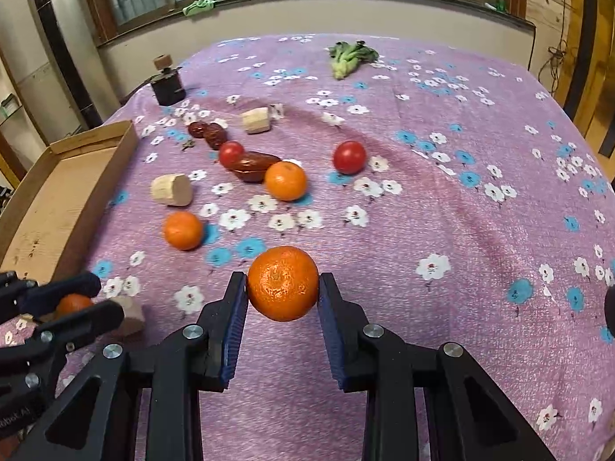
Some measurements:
the red tomato near x=351, y=155 how wide
Roughly is fine. Answer in a sentence. Answer: The width of the red tomato near x=351, y=155 is 30mm.
From the camera's point of view, which is nearer: the leafy green vegetable or the red tomato near x=351, y=155? Answer in a sentence. Answer: Of the leafy green vegetable and the red tomato near x=351, y=155, the one in front from the camera's view is the red tomato.
